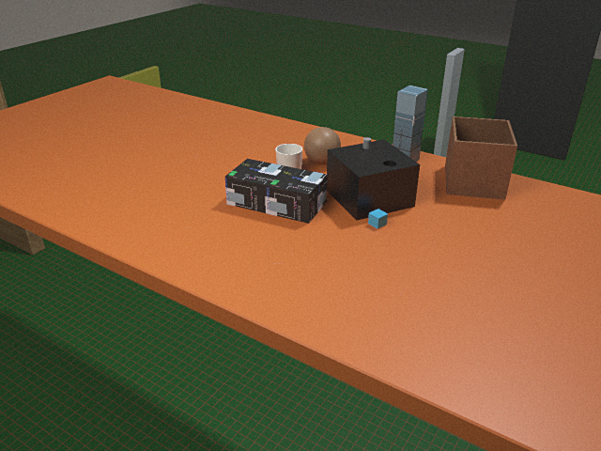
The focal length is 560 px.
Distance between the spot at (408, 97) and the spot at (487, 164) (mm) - 178 mm
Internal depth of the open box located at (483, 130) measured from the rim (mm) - 91 mm
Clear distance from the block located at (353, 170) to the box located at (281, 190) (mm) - 18 mm
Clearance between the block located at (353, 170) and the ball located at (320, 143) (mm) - 65 mm
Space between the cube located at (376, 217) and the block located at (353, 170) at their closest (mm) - 10 mm
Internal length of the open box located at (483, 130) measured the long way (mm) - 101 mm
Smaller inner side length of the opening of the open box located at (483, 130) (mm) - 86 mm
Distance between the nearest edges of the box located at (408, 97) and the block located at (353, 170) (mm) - 67 mm
